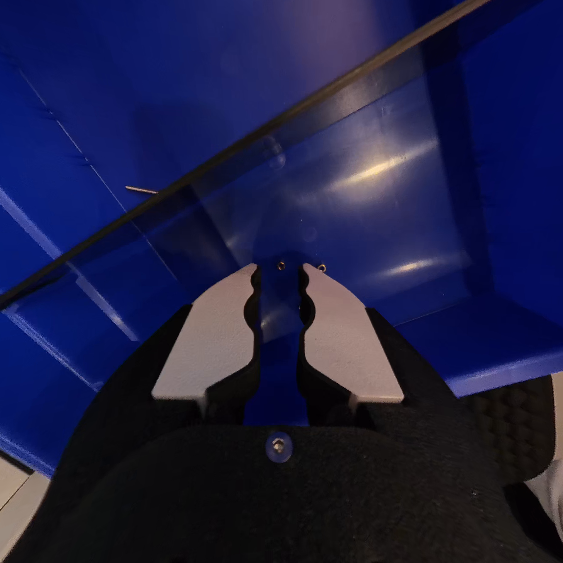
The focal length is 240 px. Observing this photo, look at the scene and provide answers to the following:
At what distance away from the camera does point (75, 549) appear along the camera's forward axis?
0.121 ft

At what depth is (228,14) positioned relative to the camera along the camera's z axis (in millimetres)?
101

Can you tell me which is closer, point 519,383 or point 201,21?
point 201,21

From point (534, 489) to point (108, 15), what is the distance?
0.705m

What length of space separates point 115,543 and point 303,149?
0.144m

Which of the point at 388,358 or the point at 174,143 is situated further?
the point at 174,143

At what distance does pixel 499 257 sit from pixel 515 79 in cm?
8.6

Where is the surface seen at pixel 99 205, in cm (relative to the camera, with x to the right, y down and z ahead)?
(-9.6, -4.0, 12.5)

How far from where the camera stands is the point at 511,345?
0.403 feet

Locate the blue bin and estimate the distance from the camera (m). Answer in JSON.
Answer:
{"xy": [396, 188], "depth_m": 0.128}

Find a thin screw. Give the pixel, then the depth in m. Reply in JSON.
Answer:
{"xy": [141, 189], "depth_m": 0.132}

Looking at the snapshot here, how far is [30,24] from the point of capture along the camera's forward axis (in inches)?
4.16

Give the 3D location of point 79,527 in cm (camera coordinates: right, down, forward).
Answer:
(-3.3, 4.1, 3.9)

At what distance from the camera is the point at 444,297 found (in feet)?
0.505

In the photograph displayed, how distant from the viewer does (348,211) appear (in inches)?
5.31

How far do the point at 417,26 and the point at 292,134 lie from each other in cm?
6.5

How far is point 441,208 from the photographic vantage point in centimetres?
13.1

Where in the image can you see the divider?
(213, 170)

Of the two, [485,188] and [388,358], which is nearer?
[388,358]

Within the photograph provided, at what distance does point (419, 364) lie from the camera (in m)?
0.072
